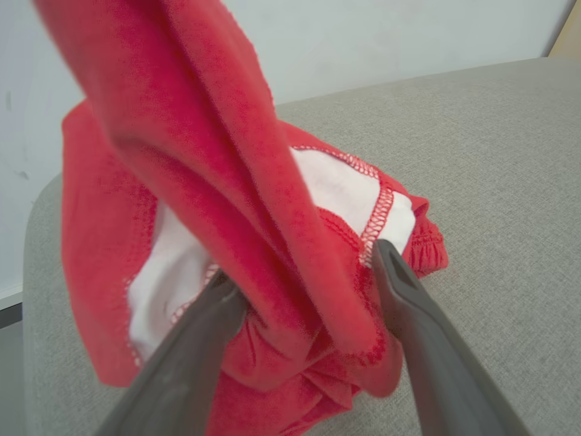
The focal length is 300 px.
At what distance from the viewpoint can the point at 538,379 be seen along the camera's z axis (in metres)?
0.12

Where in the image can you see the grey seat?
(541, 212)

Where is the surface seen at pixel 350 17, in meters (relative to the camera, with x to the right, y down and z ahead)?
(0.087, -0.289, 0.435)

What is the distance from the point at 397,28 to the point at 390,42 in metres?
0.02

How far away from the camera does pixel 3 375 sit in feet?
1.42

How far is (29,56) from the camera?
0.34 meters

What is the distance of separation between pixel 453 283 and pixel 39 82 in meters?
0.46

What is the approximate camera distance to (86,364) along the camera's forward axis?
0.14 metres

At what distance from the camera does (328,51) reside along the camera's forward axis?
17.97 inches

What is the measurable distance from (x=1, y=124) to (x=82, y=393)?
0.38 metres

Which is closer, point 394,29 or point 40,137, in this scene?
point 40,137

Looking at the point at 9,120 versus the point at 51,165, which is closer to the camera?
the point at 9,120

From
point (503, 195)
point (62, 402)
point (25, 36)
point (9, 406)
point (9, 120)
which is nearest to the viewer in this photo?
point (62, 402)

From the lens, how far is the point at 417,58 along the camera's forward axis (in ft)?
1.71

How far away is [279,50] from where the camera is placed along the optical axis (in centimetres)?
43.0

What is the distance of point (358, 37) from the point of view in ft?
1.50

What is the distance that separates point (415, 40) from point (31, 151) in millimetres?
582

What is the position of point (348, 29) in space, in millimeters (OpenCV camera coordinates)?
(87, -278, 446)
